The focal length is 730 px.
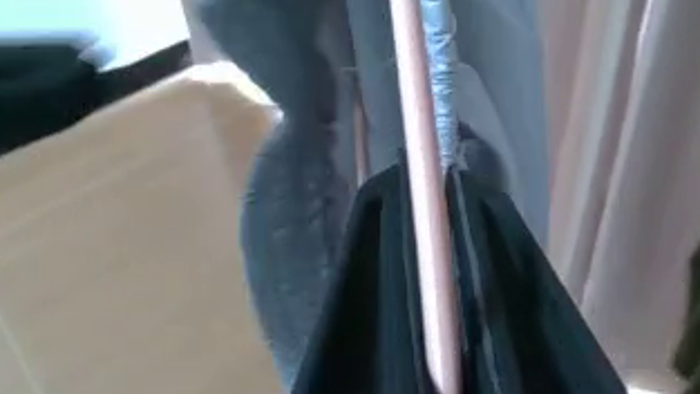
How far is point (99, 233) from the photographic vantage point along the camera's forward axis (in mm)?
1632

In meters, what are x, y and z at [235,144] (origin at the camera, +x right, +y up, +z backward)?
(-0.273, 0.125, -1.764)

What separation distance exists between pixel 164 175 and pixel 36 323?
0.434m

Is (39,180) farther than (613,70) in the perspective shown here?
Yes

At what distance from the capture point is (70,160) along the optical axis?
1809 mm

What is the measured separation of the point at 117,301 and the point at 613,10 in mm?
1123

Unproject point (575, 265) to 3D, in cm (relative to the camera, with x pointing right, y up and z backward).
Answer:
(34.3, -10.4, -108.8)

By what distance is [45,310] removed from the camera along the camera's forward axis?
4.970 ft

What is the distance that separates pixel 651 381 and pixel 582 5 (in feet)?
2.073

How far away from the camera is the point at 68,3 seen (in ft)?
6.027

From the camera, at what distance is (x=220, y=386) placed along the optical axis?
4.389 feet

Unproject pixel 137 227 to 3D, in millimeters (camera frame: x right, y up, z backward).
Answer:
(-470, -68, -1626)

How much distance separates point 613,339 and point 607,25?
55.2 centimetres

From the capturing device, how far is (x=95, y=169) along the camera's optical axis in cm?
177.6

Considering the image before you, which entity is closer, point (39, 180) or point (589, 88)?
point (589, 88)

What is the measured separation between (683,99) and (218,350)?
953 millimetres

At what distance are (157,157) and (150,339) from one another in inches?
19.95

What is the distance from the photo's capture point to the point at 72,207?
5.577ft

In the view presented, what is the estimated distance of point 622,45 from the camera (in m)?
0.809

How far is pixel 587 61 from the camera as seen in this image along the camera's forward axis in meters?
0.869
